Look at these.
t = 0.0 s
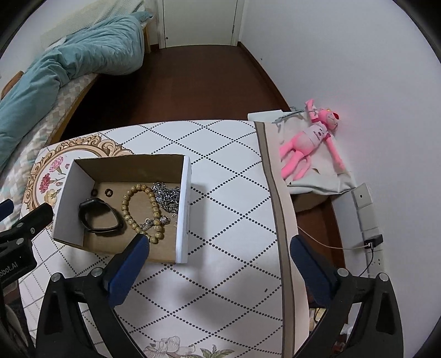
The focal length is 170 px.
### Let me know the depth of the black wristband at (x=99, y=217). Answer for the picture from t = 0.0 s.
about 21.2 cm

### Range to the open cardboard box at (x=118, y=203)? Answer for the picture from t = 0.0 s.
about 22.6 cm

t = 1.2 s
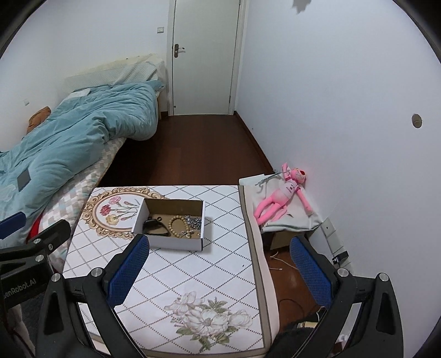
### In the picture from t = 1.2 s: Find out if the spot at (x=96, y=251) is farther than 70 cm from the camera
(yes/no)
no

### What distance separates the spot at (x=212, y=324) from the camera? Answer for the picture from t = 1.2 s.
about 28.8 cm

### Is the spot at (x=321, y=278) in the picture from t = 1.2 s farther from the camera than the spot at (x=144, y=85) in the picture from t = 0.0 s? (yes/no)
no

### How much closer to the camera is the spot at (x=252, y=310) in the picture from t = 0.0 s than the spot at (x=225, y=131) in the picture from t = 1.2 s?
169.2 cm

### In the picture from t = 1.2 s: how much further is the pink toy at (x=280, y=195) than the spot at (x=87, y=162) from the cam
about 29.6 cm

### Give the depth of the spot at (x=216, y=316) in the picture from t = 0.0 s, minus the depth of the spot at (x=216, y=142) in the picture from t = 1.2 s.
-151.4 cm

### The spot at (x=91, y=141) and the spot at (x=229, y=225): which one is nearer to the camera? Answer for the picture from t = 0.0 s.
the spot at (x=229, y=225)

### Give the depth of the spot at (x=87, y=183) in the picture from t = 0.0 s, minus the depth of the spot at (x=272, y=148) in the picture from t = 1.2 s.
-107.0 cm

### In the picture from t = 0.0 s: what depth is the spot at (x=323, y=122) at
about 55.4 cm

